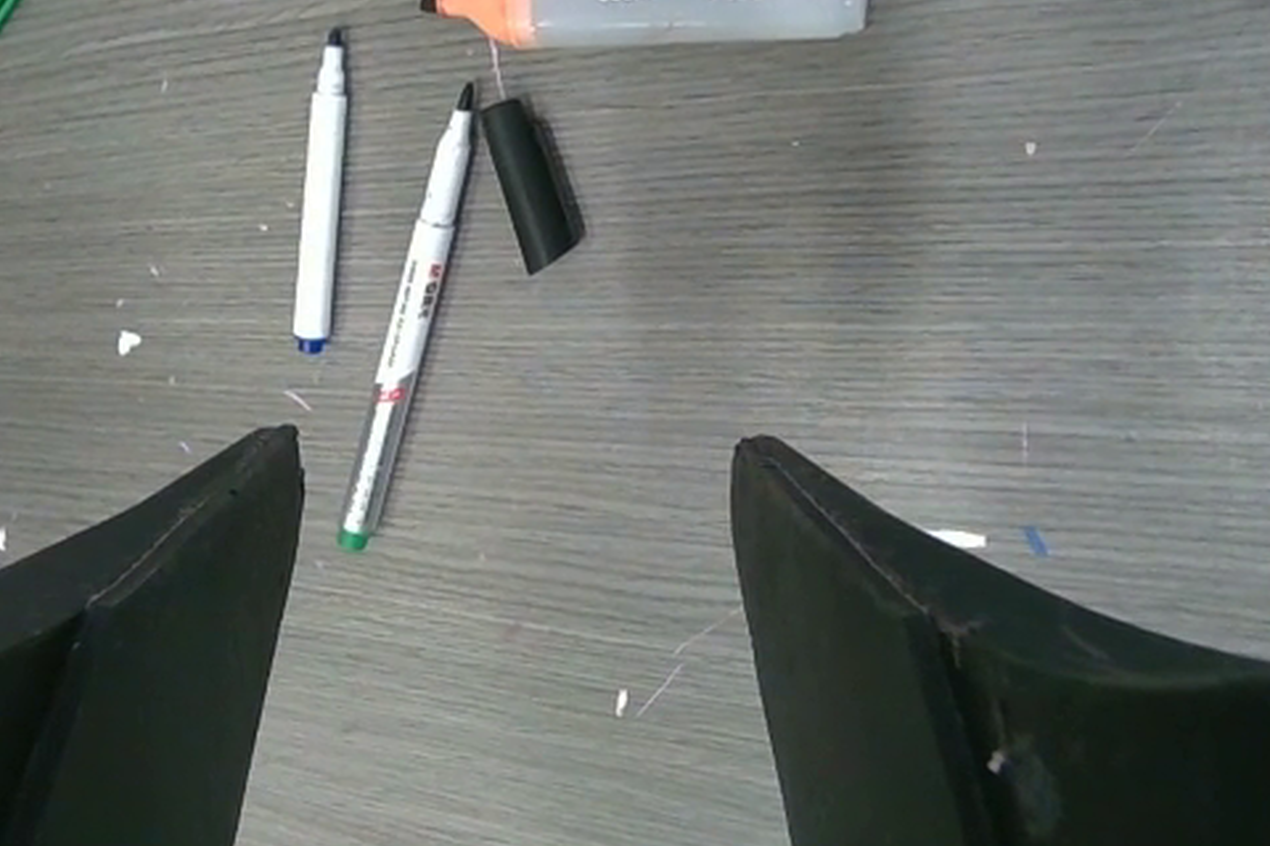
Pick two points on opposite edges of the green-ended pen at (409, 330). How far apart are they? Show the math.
Real size: about 13.2 cm
Edges: (353, 547), (473, 87)
Apparent size = sqrt((473 - 353)^2 + (547 - 87)^2) = 475 px
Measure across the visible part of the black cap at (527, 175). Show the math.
Real size: about 3.9 cm
Edges: (503, 100), (554, 256)
Apparent size = sqrt((554 - 503)^2 + (256 - 100)^2) = 164 px
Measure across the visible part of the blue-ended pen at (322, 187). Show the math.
Real size: about 8.7 cm
Edges: (309, 353), (336, 29)
Apparent size = sqrt((336 - 309)^2 + (353 - 29)^2) = 325 px
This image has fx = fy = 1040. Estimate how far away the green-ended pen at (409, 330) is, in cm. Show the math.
Distance from the camera = focal length * real size / apparent size = 1040 * 13.2 / 475 = 28.9 cm
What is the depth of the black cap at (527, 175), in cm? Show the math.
Distance from the camera = focal length * real size / apparent size = 1040 * 3.9 / 164 = 24.7 cm
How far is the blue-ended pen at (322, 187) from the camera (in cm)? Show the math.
Distance from the camera = focal length * real size / apparent size = 1040 * 8.7 / 325 = 27.8 cm
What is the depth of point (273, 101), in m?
0.28
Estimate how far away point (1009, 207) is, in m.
0.22
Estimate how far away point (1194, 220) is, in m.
0.20
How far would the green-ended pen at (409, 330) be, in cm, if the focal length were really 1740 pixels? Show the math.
Distance from the camera = focal length * real size / apparent size = 1740 * 13.2 / 475 = 48.4 cm
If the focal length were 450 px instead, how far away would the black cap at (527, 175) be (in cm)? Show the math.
Distance from the camera = focal length * real size / apparent size = 450 * 3.9 / 164 = 10.7 cm
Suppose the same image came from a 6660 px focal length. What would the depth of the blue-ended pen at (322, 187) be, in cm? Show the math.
Distance from the camera = focal length * real size / apparent size = 6660 * 8.7 / 325 = 178.3 cm
